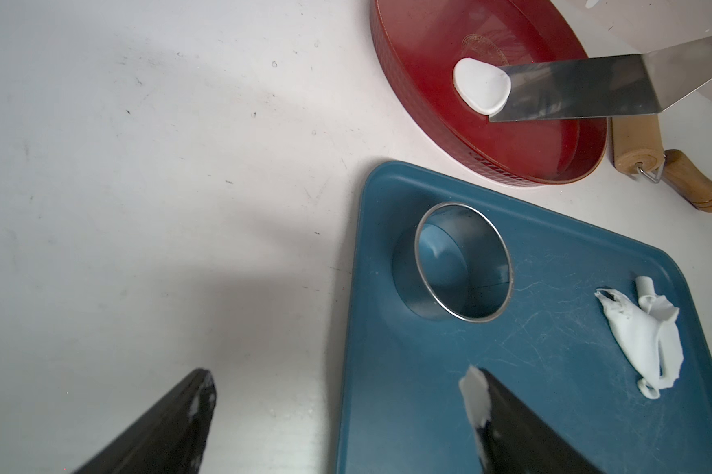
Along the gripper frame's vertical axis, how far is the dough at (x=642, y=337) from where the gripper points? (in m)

0.097 down

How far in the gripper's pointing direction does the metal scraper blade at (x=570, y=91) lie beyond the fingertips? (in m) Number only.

0.229

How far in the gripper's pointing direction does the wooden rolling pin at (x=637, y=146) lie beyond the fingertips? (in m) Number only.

0.257

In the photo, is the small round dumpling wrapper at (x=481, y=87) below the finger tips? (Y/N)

N

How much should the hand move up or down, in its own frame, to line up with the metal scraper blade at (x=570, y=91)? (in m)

0.076 up

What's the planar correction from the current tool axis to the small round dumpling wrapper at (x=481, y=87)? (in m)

0.144 right, 0.079 up

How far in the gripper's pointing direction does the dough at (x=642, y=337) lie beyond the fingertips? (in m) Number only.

0.104

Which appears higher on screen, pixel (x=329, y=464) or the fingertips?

the fingertips

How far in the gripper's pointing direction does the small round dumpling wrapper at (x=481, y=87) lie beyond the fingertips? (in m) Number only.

0.250

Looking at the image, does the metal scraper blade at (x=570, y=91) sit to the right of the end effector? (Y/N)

Y

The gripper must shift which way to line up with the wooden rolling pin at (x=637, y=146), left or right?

right

